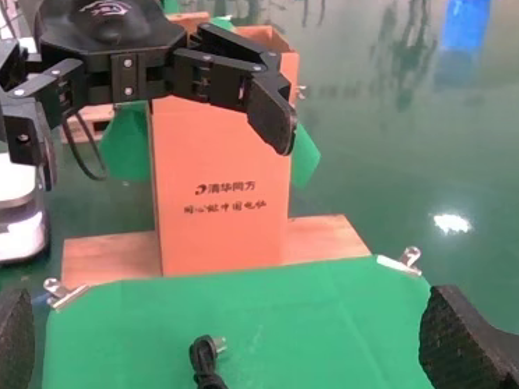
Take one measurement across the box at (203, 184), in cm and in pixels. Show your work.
Real span ≈ 38.3 cm
Edges: (154, 187), (289, 179)
Span in the image = √((289 - 154)² + (187 - 179)²) = 135 px
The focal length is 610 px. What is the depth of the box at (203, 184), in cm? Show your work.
Distance from the camera = focal length · real span / span in the image = 610 · 38.3 / 135 = 173.1 cm
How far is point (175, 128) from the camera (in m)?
1.598
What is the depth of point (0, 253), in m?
2.130
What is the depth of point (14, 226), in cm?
210.6
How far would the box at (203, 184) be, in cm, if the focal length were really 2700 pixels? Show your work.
Distance from the camera = focal length · real span / span in the image = 2700 · 38.3 / 135 = 766.0 cm
